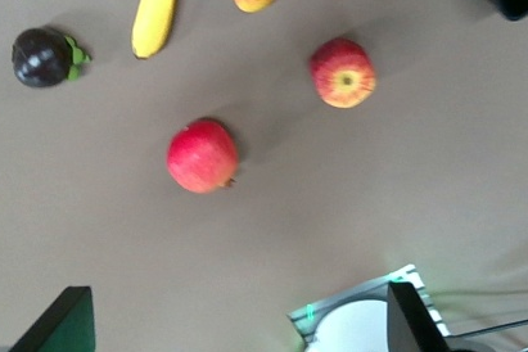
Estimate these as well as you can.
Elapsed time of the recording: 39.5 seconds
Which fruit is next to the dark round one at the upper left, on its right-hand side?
The banana
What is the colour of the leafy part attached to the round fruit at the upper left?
Green
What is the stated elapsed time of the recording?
39.5 seconds
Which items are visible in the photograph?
A banana, a dark round fruit with green leaves, two reddish fruits, part of a yellow object, a round white object and dark gripper fingers are visible.
Is the fingertip distance to the apple near (343,72) shorter than 600 millimetres? True or false?
True
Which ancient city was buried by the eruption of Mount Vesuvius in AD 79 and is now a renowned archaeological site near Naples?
Pompeii
